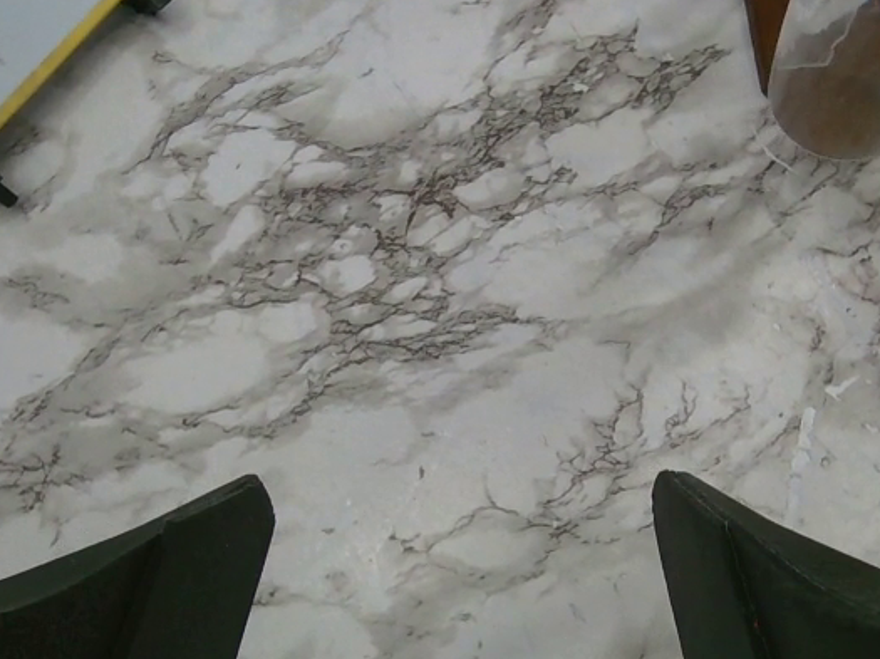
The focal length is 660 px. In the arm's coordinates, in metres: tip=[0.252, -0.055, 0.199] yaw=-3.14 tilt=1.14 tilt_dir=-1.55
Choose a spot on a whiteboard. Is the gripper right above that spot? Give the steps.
Whiteboard: pixel (4, 36)
Spot straight below the gripper: (493, 540)
Offset right in the image ≈ -0.267 m
Offset up in the image ≈ 0.272 m
Image right, in the arm's axes = (cos(yaw), sin(yaw)) = (cos(-3.14), sin(-3.14)) = (-1.000, -0.002)
Image up, in the arm's axes = (-sin(yaw), cos(yaw)) = (0.002, -1.000)
Move = offset right * image right + offset up * image up = -0.267 * (-1.000, -0.002) + 0.272 * (0.002, -1.000) = (0.268, -0.271) m
Goal = tip + move = (0.252, -0.055) + (0.268, -0.271) = (0.520, -0.326) m
Length of the move = sqrt(0.268^2 + (-0.271)^2) = 0.381 m
Lined up (within 0.02 m)? 0.381 >= 0.02, so no
